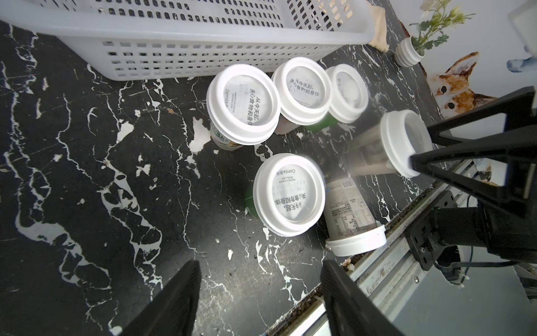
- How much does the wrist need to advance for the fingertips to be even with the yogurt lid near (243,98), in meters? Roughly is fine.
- 0.12m.
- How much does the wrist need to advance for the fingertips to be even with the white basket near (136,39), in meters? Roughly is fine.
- 0.08m.
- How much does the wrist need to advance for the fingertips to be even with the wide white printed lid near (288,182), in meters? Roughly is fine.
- 0.09m.
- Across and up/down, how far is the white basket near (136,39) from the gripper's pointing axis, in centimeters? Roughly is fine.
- Left by 8cm and up by 10cm.
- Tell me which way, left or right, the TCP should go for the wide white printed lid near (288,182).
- Right.
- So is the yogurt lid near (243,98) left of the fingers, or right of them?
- Left.
